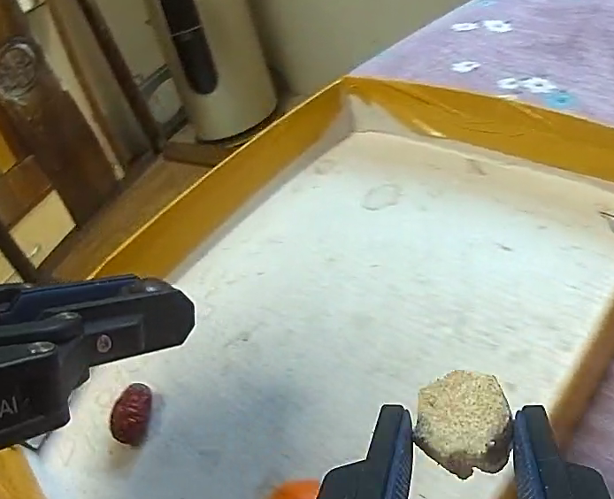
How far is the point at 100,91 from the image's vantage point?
191.8 cm

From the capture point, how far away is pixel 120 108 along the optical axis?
202.9cm

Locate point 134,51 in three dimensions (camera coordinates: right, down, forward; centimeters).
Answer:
(-71.2, -76.0, 197.6)

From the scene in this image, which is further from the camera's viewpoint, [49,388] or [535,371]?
[535,371]

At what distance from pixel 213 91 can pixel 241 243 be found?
67.96 inches

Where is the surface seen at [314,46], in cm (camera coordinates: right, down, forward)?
(-0.2, -75.9, 195.9)

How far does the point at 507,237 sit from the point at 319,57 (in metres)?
1.86

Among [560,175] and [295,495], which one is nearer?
[295,495]

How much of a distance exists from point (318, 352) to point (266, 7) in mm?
2009

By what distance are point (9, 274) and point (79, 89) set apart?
73.0 centimetres

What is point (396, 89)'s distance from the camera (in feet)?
1.11

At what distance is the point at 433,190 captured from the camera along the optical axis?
309mm

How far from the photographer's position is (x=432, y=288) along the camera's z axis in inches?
10.05

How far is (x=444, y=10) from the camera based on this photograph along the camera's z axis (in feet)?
4.84

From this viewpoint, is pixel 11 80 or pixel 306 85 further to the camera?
pixel 306 85

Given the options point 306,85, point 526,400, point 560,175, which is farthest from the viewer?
point 306,85

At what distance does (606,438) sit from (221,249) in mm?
236

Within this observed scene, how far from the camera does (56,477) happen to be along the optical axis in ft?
0.80

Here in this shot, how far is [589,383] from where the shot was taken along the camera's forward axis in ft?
0.57

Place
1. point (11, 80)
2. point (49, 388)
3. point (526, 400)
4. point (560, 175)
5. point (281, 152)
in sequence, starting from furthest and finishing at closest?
point (11, 80), point (281, 152), point (560, 175), point (526, 400), point (49, 388)

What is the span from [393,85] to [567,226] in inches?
5.82

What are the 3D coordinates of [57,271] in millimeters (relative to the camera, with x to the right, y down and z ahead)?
(-454, 31, 903)

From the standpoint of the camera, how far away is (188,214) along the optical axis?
31.3cm
